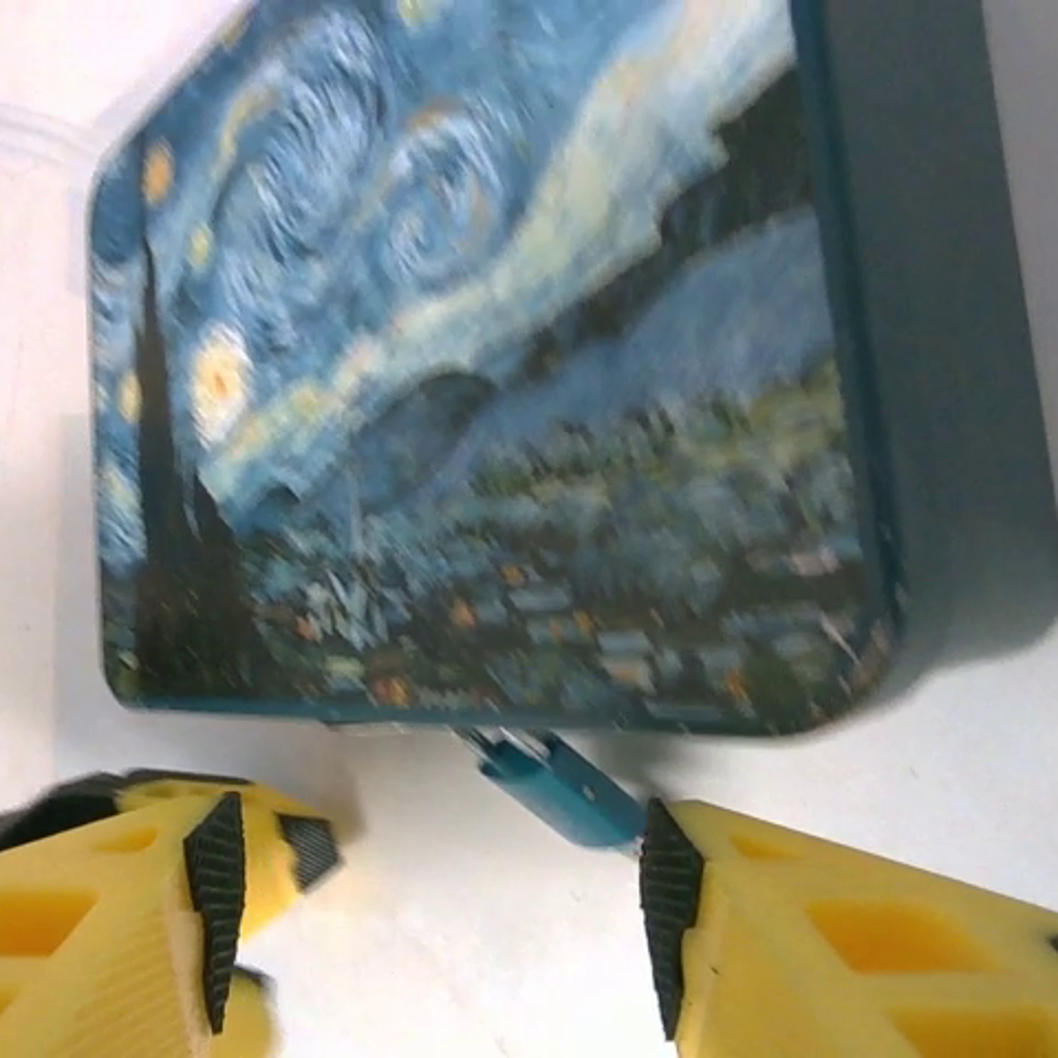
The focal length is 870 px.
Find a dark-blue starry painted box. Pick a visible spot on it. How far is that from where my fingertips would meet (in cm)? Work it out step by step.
Where the fingertips would meet: pixel (444, 838), depth ≈ 9.4 cm
Dark-blue starry painted box: pixel (565, 369), depth ≈ 10.4 cm
Ahead = object depth − fingertip depth = 10.4 − 9.4 = 1.0 cm
Right of the fingertips ≈ 1.5 cm
Down from the fingertips ≈ -5.3 cm
Distance = √(ahead² + right² + down²) = √(1.0² + 1.5² + (-5.3)²) = 5.6 cm
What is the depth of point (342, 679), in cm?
13.4
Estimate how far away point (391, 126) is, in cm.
13.0
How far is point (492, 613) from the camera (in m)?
0.11
